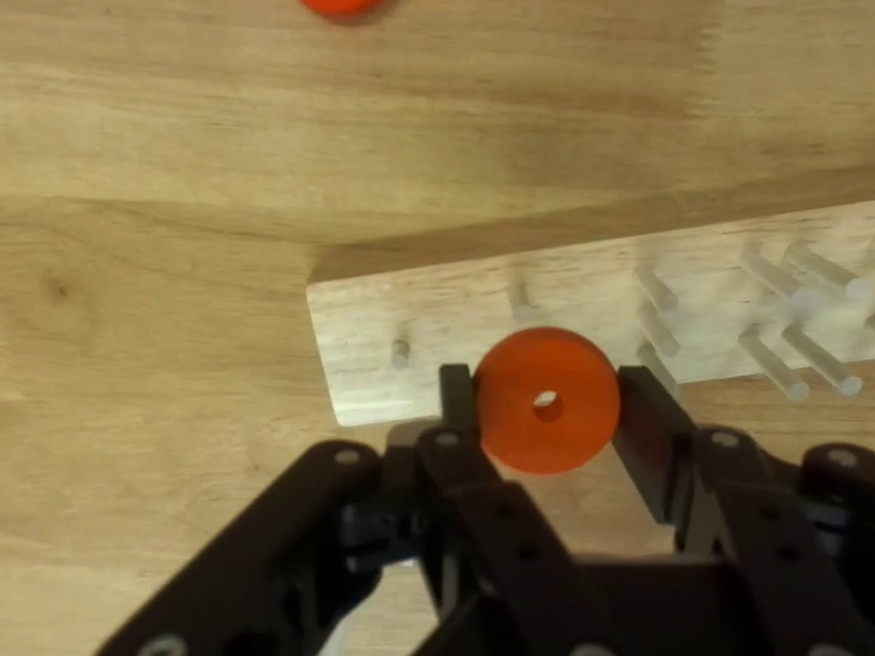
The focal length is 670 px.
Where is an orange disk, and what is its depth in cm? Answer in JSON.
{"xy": [520, 401], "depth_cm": 15.8}
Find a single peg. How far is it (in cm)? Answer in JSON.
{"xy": [400, 353], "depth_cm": 22.0}
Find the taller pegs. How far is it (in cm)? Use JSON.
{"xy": [829, 363], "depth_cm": 20.4}
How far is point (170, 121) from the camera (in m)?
0.207
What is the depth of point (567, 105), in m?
0.203
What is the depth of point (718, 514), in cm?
9.9
